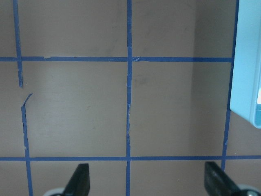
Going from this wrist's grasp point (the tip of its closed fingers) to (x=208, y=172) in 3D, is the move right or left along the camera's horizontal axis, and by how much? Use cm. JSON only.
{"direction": "right", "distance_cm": 4.5}

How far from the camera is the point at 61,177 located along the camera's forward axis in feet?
1.544

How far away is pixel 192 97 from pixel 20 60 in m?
0.402

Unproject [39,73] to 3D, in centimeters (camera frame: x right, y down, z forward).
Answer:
(-21.2, -5.2, 42.6)

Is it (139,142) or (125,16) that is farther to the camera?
(139,142)

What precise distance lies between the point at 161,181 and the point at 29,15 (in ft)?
1.626

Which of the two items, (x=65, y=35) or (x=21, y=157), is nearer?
(x=65, y=35)

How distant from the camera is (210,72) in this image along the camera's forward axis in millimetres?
435

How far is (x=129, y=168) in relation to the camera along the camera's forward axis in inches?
18.54

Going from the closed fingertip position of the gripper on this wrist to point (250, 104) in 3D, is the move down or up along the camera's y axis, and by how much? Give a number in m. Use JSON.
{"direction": "up", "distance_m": 0.045}

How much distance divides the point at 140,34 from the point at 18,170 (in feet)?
1.456

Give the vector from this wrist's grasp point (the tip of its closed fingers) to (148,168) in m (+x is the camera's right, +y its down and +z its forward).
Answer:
(0.026, 0.120, 0.312)

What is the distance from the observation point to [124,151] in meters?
0.462

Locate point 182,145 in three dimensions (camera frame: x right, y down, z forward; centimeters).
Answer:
(12.2, 12.0, 46.4)

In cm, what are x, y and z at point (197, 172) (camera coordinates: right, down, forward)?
(16.4, 19.2, 47.7)

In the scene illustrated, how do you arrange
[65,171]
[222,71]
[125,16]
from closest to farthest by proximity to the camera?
[125,16], [222,71], [65,171]

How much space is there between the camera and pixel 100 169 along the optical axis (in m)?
0.469

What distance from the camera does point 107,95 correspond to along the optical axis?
438 mm

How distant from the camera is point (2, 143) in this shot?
1.482 ft

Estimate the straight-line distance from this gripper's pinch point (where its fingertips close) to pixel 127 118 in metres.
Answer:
0.290

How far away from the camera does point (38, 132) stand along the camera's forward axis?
449 mm

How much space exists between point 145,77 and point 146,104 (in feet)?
0.205

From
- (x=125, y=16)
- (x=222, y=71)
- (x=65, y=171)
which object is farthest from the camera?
(x=65, y=171)

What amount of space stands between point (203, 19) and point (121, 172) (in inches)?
16.01

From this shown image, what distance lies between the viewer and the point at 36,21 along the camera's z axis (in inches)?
16.01

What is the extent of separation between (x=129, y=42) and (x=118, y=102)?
140mm
